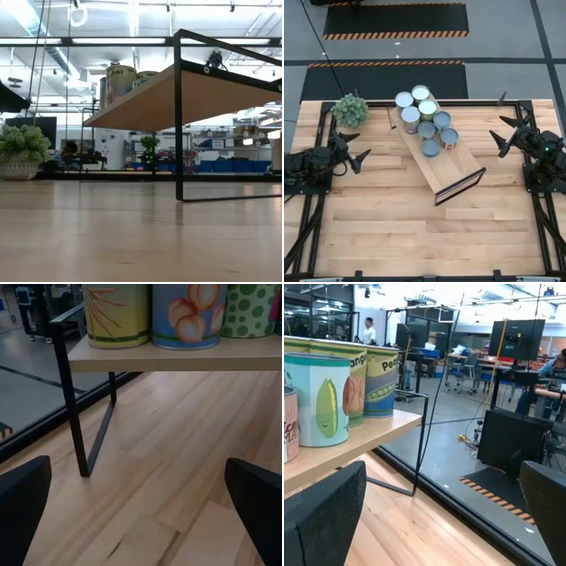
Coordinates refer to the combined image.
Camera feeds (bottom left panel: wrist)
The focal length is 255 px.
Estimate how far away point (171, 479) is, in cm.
29.8
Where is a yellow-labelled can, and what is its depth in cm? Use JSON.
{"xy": [118, 313], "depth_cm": 22.1}
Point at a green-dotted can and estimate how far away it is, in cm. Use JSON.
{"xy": [253, 306], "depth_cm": 22.9}
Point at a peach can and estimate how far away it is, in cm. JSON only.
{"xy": [190, 313], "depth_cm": 21.2}
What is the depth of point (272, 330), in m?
0.248
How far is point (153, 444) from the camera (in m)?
0.354
